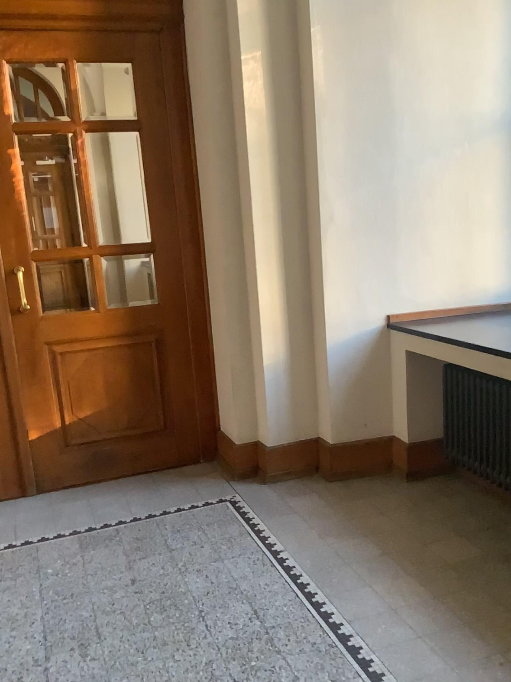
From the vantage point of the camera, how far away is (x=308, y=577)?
297 centimetres

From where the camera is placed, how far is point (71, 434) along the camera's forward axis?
4.25 metres

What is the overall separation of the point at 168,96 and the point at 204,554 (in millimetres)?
2612

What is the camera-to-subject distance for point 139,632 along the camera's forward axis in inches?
105

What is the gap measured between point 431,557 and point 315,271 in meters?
1.65

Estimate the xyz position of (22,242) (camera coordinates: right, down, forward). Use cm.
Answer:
(-132, -55, 398)

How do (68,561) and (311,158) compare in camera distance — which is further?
(311,158)

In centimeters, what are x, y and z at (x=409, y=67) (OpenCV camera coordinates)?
(83, -148, 377)

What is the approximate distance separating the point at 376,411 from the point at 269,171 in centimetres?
153

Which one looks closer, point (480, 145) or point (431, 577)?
point (431, 577)

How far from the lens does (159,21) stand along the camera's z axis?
402 centimetres

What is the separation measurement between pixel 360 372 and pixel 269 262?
83cm

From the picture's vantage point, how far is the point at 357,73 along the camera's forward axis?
146 inches

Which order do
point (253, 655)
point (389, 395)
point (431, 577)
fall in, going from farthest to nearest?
point (389, 395), point (431, 577), point (253, 655)

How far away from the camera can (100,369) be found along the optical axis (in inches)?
167

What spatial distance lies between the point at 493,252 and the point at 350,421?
130 cm

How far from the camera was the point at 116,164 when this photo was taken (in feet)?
13.4

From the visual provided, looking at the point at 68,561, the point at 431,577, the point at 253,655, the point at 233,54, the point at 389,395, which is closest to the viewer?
the point at 253,655

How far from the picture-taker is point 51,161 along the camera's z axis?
396 cm

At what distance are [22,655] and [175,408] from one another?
2.05 meters

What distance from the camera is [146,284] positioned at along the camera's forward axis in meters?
4.28

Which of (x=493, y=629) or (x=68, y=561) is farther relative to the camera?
(x=68, y=561)

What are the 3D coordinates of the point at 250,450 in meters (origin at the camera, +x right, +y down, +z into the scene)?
(-0.03, 0.66, 4.16)
